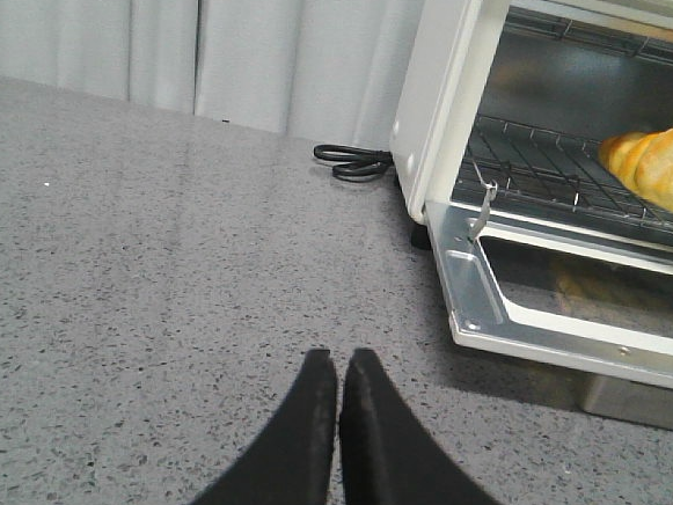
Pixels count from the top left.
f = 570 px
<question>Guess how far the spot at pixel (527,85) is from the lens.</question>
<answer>About 54.7 centimeters.</answer>
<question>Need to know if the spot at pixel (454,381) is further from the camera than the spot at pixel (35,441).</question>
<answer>Yes.</answer>
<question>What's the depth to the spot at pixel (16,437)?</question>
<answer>About 20.5 centimeters.</answer>
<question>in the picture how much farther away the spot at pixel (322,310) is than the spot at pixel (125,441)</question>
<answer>About 10.8 centimeters.</answer>
